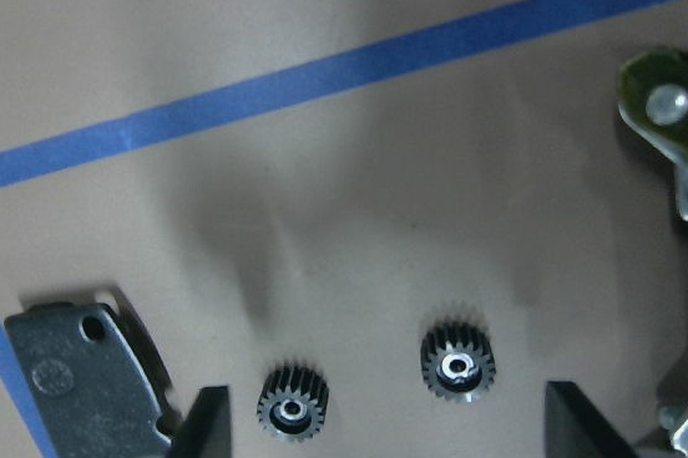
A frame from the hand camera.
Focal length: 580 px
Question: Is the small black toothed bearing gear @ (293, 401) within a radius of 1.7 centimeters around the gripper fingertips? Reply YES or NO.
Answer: NO

